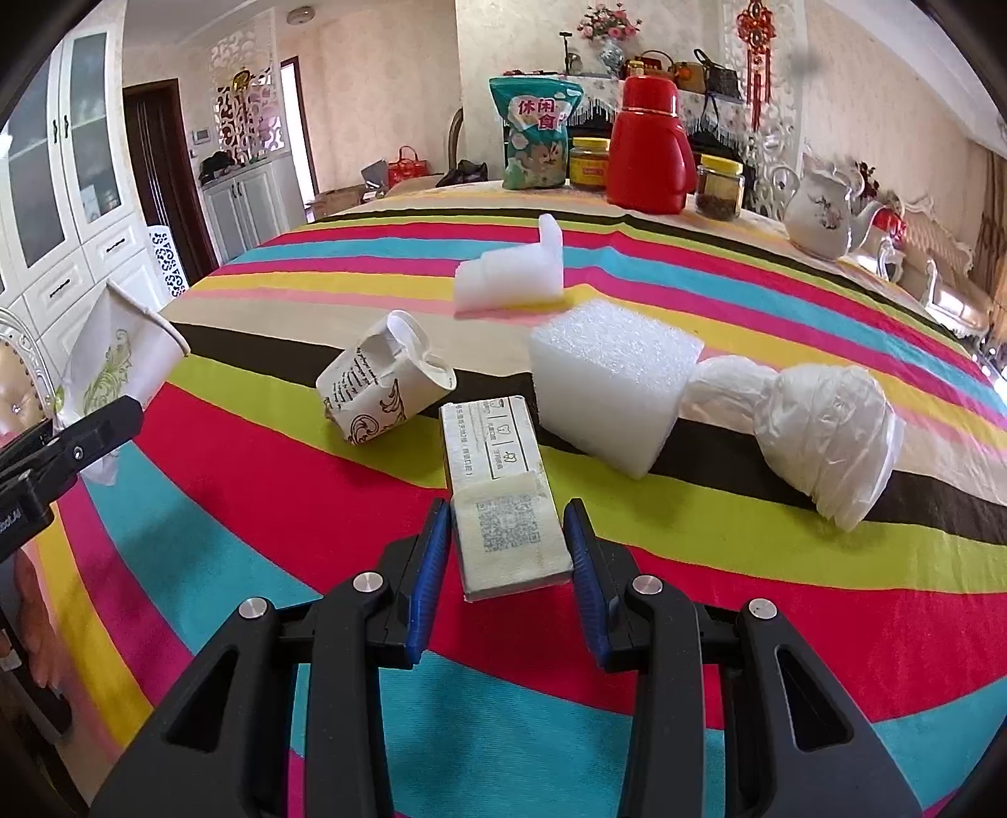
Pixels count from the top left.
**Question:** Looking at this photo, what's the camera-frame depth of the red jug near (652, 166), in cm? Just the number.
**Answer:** 47.7

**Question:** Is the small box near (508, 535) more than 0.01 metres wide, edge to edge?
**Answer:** Yes.

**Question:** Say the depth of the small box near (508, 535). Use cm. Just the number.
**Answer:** 11.2

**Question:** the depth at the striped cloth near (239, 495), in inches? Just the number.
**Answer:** 6.8

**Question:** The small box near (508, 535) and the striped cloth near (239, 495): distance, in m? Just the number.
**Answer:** 0.160

